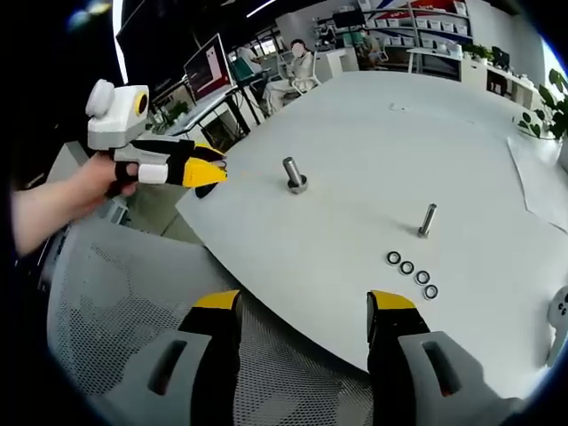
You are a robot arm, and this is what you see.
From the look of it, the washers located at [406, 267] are 19.8 cm from the camera.
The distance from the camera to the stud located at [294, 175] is 31.9 cm.
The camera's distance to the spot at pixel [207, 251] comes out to 34.1 cm.
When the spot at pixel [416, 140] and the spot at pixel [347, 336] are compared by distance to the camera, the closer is the spot at pixel [347, 336].
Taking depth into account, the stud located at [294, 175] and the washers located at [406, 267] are 22.8 cm apart.
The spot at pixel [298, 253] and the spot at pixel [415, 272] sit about 16.4 cm from each other.
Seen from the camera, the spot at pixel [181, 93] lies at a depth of 339.0 cm.
